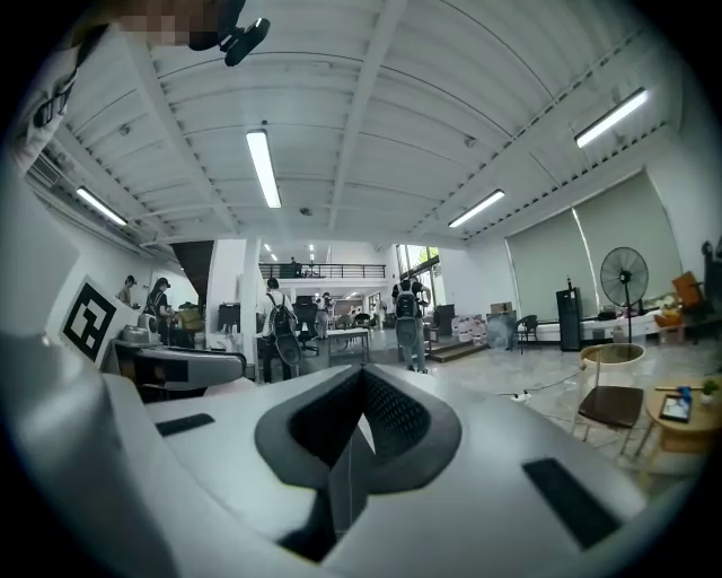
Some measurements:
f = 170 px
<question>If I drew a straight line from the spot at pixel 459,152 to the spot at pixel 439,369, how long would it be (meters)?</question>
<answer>3.42</answer>
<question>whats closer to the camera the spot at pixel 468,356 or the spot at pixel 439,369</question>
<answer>spot at pixel 439,369</answer>
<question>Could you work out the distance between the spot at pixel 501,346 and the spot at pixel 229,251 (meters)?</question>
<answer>6.91</answer>
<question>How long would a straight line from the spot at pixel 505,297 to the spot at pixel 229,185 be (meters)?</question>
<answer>6.16</answer>
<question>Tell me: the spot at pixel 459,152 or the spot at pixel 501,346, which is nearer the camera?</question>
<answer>spot at pixel 459,152</answer>
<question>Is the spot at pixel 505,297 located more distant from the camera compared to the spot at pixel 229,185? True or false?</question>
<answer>True.</answer>
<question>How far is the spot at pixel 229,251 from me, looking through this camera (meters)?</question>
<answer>3.55</answer>
